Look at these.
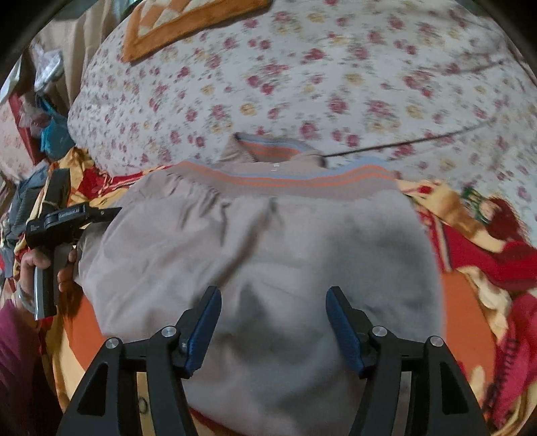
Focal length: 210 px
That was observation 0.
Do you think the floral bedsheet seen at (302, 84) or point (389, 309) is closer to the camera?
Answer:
Point (389, 309) is nearer the lens.
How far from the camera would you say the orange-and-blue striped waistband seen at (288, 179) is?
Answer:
The depth is 25.4 centimetres.
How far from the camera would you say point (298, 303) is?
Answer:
About 13.0 centimetres.
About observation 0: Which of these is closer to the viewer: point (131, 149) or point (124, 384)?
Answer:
Point (124, 384) is nearer the lens.
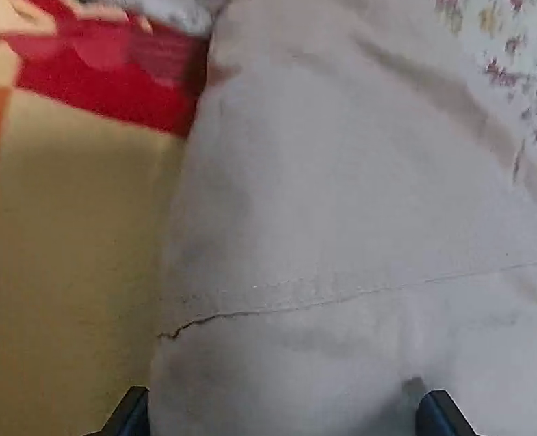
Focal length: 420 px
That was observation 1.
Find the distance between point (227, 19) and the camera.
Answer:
I'd estimate 17.8 centimetres.
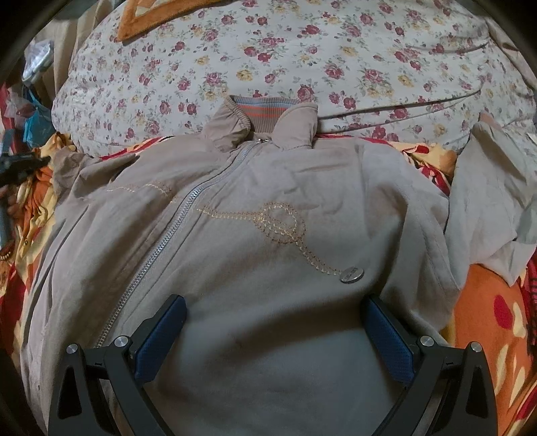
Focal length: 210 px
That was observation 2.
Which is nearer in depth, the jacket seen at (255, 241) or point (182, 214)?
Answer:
The jacket seen at (255, 241) is in front.
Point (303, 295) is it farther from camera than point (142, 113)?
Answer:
No.
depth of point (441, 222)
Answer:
About 9.6 centimetres from the camera.
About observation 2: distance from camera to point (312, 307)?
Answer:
The camera is 10.1 centimetres from point (312, 307).
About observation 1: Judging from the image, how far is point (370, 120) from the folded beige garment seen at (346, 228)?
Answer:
It's about 5.2 centimetres.
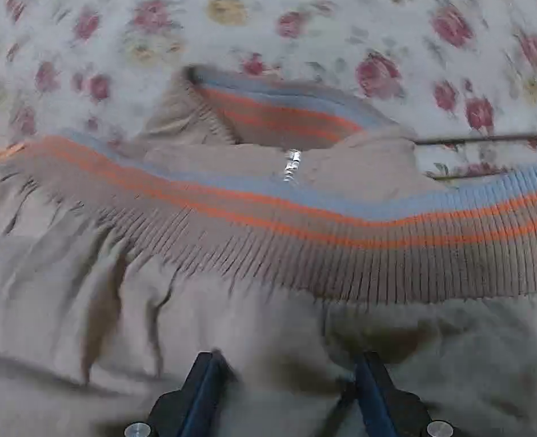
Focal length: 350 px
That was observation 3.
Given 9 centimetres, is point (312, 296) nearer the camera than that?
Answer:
No.
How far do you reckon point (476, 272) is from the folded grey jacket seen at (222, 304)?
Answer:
9.3 centimetres or so.
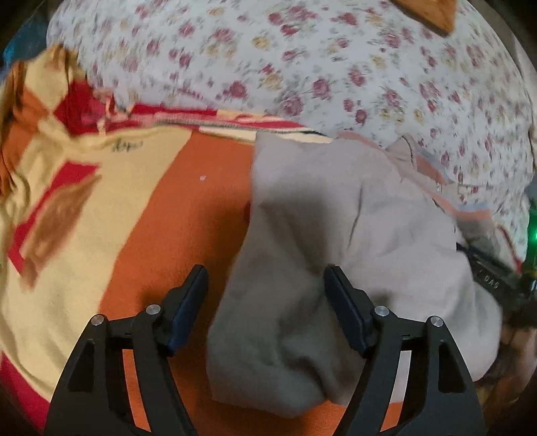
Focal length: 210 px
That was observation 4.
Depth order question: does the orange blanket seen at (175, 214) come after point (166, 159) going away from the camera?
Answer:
No.
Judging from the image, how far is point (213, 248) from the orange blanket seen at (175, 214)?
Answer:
Best guess: 4.2 centimetres.
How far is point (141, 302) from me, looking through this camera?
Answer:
I'd estimate 10.1 centimetres.
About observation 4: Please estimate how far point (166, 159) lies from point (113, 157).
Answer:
Around 6.9 centimetres.
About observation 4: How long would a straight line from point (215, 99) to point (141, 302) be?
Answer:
Just about 25.8 centimetres.
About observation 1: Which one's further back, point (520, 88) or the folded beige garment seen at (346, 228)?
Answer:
Point (520, 88) sits farther back.
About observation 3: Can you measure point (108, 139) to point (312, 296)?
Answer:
Straight line: 21.0 centimetres.
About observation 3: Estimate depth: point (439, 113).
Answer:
Approximately 19.2 centimetres.
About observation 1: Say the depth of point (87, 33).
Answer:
Approximately 19.6 centimetres.
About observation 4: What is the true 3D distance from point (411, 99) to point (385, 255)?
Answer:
About 27.5 centimetres.
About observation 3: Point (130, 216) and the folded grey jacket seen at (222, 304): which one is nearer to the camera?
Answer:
The folded grey jacket seen at (222, 304) is nearer the lens.
